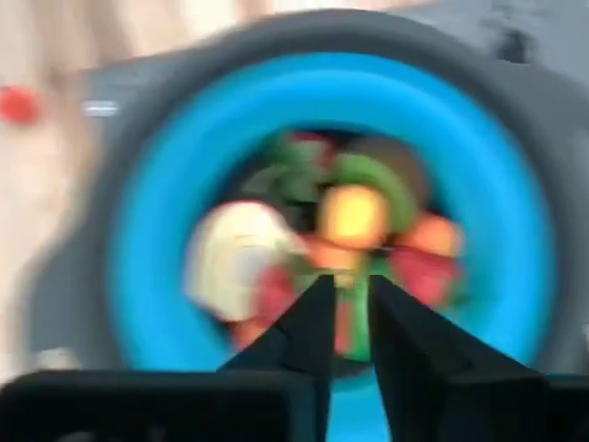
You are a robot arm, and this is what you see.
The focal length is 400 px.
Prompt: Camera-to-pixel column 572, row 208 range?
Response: 156 mm

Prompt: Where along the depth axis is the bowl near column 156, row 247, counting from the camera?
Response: 171 mm

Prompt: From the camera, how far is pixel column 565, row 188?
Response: 156 mm

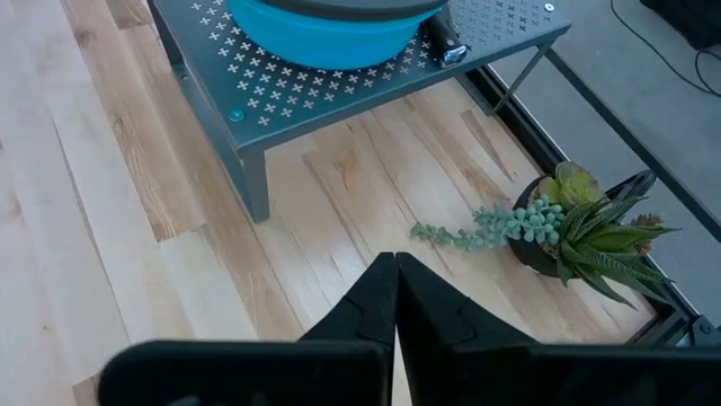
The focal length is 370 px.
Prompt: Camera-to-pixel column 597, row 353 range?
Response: 35 mm

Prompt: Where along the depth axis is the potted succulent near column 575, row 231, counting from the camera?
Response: 297 mm

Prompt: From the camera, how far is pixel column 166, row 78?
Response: 396 mm

